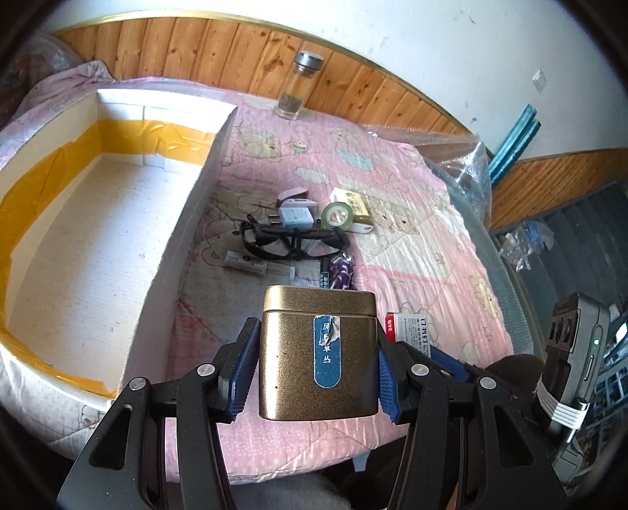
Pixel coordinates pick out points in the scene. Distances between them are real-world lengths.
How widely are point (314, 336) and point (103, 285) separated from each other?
22.5cm

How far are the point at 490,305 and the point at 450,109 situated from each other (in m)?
0.657

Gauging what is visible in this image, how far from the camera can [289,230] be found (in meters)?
0.290

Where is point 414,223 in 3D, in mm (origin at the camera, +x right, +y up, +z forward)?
(218, 83, 473)

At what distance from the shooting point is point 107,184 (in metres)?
0.231

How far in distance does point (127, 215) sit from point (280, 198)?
7.97 inches

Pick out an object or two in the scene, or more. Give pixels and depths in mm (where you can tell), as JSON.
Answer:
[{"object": "open white box", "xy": [117, 219], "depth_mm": 218}, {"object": "tape roll", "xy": [336, 214], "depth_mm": 338}, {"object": "white charger", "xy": [294, 216], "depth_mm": 312}, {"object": "gold tea tin", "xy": [318, 353], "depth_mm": 91}, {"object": "glass jar", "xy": [296, 88]}, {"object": "small tube", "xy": [247, 265], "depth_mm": 256}]

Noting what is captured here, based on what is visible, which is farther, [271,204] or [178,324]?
[271,204]

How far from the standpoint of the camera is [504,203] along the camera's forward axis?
101.9 cm

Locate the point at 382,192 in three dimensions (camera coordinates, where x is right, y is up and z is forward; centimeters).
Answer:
(15.2, 14.9, 48.7)

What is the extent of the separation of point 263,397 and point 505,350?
556mm

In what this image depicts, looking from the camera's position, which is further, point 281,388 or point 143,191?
point 143,191

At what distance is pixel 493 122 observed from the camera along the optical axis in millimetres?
631

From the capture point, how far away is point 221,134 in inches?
7.98

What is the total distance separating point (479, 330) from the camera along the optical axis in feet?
1.230

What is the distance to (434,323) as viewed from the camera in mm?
334

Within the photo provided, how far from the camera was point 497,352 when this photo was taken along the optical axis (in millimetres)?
366

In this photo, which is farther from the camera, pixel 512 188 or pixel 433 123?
pixel 512 188
